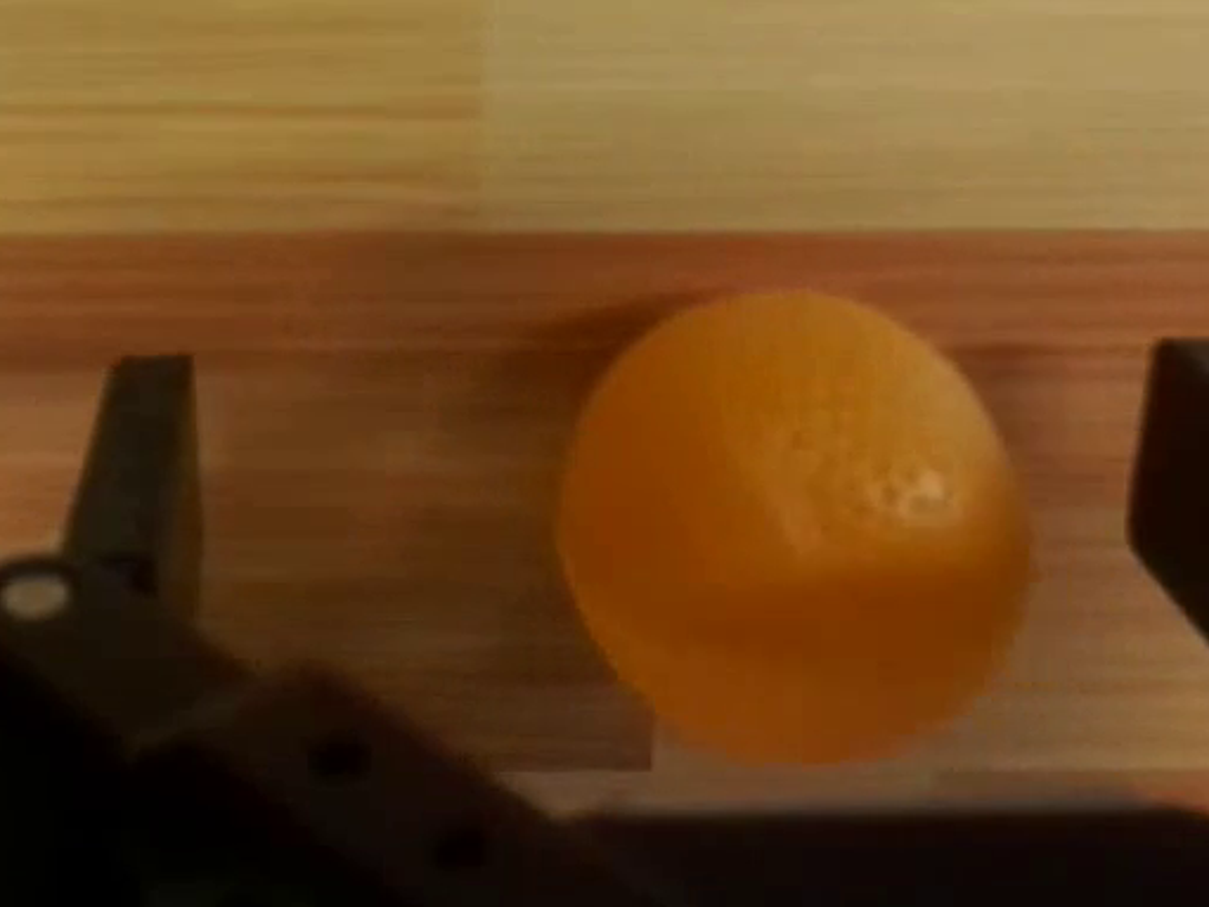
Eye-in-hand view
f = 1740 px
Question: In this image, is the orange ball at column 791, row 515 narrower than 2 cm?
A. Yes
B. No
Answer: B.

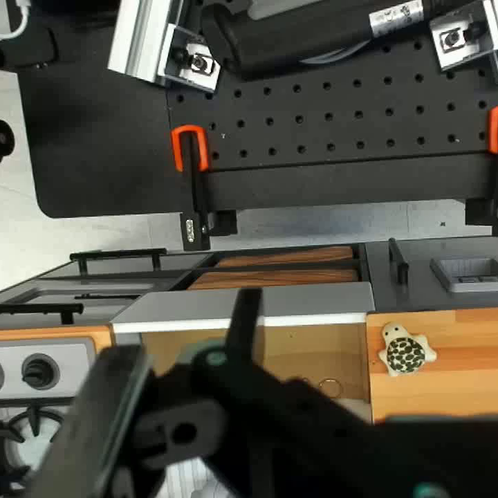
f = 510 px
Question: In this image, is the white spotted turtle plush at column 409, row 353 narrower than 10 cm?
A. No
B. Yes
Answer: B.

